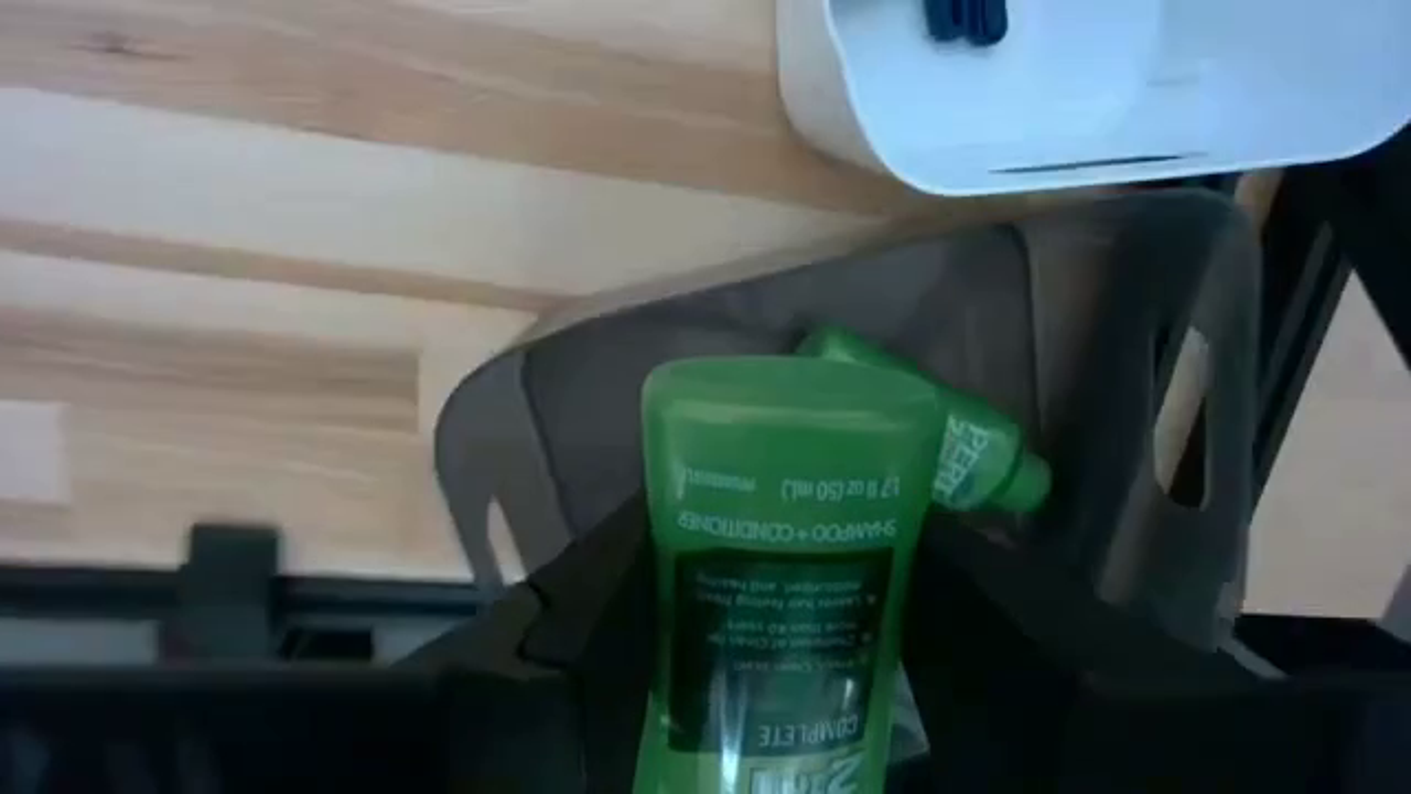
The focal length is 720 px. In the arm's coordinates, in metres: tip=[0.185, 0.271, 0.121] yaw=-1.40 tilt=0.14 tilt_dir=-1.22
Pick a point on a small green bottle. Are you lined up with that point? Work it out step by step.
Small green bottle: at (783, 552)
Spot straight below the gripper: (777, 521)
Gap right in the picture ~ -0.006 m
Gap up in the picture ~ 0.011 m, after correcting for the viewing angle (in raw pixels, the point is below the landing spot)
Picture right, in the arm's axes = (cos(yaw), sin(yaw)) = (cos(-1.40), sin(-1.40)) = (0.170, -0.985)
Picture up, in the arm's axes = (-sin(yaw), cos(yaw)) = (0.985, 0.170)
Move = gap right * picture right + gap up * picture up = -0.006 * (0.170, -0.985) + 0.011 * (0.985, 0.170) = (0.010, 0.008) m
New position = tip + move = (0.185, 0.271) + (0.010, 0.008) = (0.195, 0.279) m
Length of the move = sqrt(0.010**2 + 0.008**2) = 0.013 m
Lined up (within 0.02 m)? 0.013 < 0.02, so yes
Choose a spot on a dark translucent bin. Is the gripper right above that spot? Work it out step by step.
Dark translucent bin: at (1147, 442)
Spot straight below the gripper: (777, 521)
Gap right in the picture ~ 0.159 m
Gap up in the picture ~ -0.042 m, after correcting for the viewing angle (in raw pixels, the point is above the landing spot)
Picture right, in the arm's axes = (cos(yaw), sin(yaw)) = (cos(-1.40), sin(-1.40)) = (0.170, -0.985)
Picture up, in the arm's axes = (-sin(yaw), cos(yaw)) = (0.985, 0.170)
Move = gap right * picture right + gap up * picture up = 0.159 * (0.170, -0.985) + (-0.042) * (0.985, 0.170) = (-0.014, -0.164) m
New position = tip + move = (0.185, 0.271) + (-0.014, -0.164) = (0.171, 0.107) m
Length of the move = sqrt((-0.014)**2 + (-0.164)**2) = 0.165 m
Lined up (within 0.02 m)? 0.165 >= 0.02, so no
